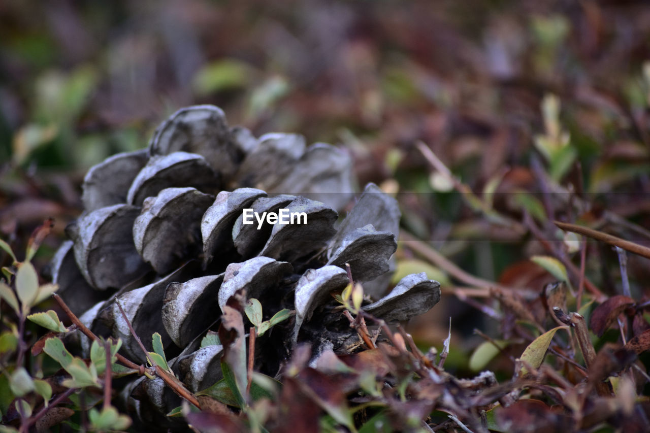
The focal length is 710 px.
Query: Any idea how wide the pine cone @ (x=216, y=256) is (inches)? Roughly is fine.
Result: 3in.
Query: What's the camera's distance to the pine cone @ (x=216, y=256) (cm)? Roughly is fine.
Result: 16cm.
